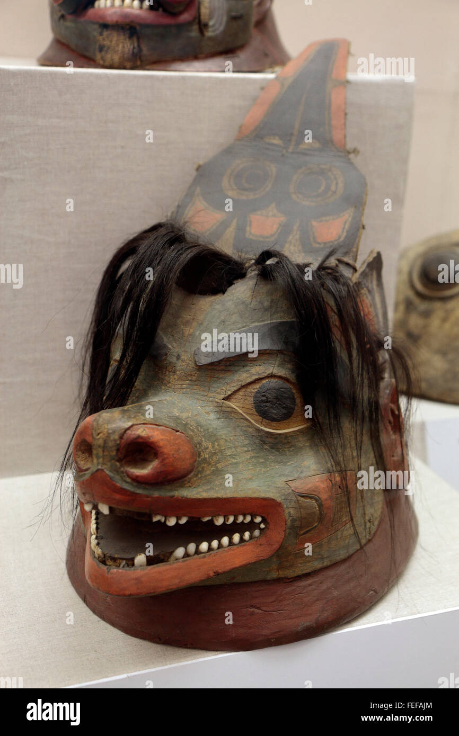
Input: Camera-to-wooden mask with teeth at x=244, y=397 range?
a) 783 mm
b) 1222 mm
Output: a) 783 mm
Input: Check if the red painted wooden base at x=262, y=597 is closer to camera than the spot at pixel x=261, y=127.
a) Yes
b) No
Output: a) Yes
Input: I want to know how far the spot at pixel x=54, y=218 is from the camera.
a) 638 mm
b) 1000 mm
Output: b) 1000 mm
